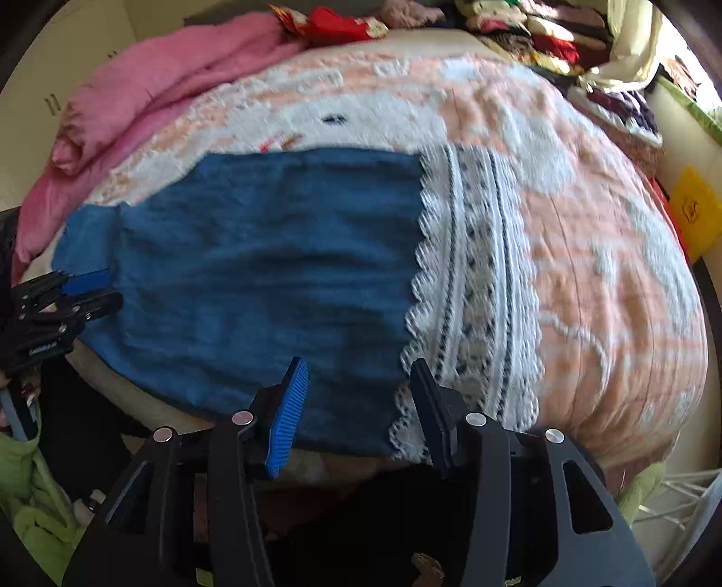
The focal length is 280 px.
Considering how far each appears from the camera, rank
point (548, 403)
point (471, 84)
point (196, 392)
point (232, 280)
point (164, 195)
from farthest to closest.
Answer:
1. point (471, 84)
2. point (164, 195)
3. point (232, 280)
4. point (196, 392)
5. point (548, 403)

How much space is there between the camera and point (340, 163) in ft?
0.657

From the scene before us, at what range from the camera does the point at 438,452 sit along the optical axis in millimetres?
69

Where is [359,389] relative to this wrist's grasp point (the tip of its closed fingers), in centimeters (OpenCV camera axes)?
(-0.1, 1.0, 0.5)

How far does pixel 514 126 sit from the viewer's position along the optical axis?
22.3 centimetres

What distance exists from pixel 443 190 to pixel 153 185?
378mm

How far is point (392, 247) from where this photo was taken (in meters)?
0.161

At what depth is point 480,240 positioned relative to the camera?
148 mm

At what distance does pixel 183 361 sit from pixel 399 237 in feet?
0.540

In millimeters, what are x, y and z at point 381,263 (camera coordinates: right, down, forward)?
(13, -19, 158)

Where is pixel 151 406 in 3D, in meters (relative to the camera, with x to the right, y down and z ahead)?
(-0.179, 0.095, 0.175)

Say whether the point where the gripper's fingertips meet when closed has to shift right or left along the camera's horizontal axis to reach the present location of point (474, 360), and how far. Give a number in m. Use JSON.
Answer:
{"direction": "right", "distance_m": 0.055}

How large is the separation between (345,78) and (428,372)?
49.3 centimetres

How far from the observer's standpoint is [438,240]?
0.154 meters

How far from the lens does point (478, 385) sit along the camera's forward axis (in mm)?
119

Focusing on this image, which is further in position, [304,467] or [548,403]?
[304,467]

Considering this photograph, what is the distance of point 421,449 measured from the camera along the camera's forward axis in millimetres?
120

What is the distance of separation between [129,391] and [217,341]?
143 mm

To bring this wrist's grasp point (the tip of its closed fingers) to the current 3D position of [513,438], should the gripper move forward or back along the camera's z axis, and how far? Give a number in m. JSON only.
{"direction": "back", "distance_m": 0.061}

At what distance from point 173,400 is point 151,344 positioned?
0.159 ft

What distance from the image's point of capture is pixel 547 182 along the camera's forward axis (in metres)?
0.185

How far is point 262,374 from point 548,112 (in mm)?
444

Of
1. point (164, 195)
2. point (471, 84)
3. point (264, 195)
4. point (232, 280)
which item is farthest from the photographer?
point (471, 84)

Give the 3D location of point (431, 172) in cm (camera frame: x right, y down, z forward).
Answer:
(5.0, -8.4, 17.1)

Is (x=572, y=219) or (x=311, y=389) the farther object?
(x=572, y=219)

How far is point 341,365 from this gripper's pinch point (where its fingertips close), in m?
0.015

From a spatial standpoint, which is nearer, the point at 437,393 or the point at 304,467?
the point at 437,393
